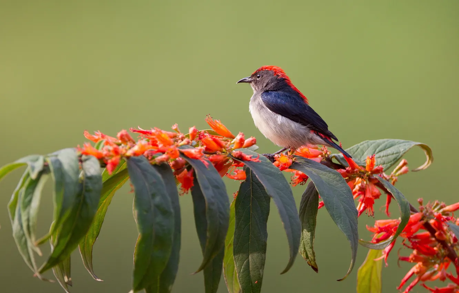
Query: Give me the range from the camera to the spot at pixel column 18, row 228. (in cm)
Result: Around 34.2cm.
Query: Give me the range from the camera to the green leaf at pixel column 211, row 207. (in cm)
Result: Around 35.7cm.
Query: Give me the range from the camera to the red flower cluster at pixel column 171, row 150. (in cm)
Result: Around 37.7cm.
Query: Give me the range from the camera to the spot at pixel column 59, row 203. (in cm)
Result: Around 34.2cm.
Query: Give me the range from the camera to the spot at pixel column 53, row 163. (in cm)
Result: Around 34.8cm.
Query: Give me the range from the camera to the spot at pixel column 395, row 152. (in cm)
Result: Around 45.8cm.
